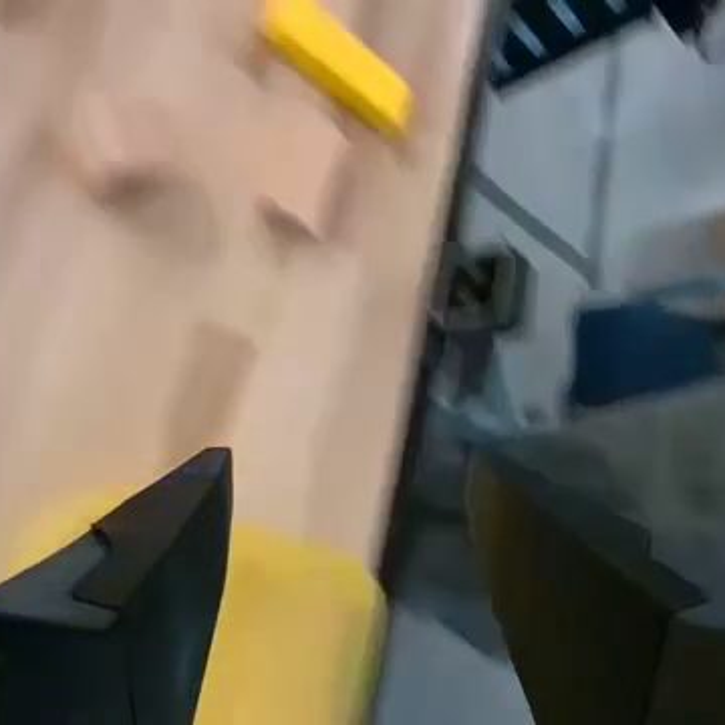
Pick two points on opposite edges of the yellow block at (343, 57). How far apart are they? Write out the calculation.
True span ≈ 3.3 cm
Edge pixels: (321, 86), (358, 40)
Span in the image = √((358 - 321)² + (86 - 40)²) = 59 px
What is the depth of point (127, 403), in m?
0.271
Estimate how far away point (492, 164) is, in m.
1.799
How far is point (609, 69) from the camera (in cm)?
229.9
